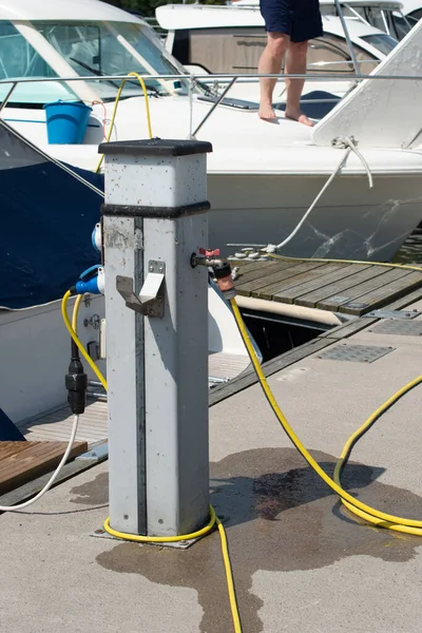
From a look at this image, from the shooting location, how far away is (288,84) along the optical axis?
16.2 meters

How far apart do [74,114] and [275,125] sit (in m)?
1.90

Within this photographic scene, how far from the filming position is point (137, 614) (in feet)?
16.0

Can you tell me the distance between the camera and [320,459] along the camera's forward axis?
6.94m

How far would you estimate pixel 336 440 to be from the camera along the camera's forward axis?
289 inches

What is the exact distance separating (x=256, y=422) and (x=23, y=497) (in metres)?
1.76

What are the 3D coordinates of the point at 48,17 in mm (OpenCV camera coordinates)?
(-1675, -3074, 17668)

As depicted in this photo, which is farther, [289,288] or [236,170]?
[236,170]

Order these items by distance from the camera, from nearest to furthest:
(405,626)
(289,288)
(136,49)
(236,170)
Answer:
(405,626), (289,288), (236,170), (136,49)

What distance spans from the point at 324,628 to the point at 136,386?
1.11 m

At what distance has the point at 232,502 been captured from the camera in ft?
20.4

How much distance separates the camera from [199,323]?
18.1ft

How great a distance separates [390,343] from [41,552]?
505 cm

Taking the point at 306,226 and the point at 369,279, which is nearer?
the point at 369,279

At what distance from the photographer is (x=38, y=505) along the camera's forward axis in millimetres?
6230

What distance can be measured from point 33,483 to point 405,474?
4.71 feet

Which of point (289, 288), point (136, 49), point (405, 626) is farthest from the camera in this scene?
point (136, 49)

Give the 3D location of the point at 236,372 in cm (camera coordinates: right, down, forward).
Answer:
(16, 35, 1079)

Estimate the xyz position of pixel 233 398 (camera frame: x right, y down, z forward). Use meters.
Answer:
(0.11, 0.40, 8.49)

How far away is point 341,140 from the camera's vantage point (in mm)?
15918

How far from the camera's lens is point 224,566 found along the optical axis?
211 inches

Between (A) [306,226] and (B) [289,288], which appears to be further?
(A) [306,226]

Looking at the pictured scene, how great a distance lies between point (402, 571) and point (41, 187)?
5797 mm
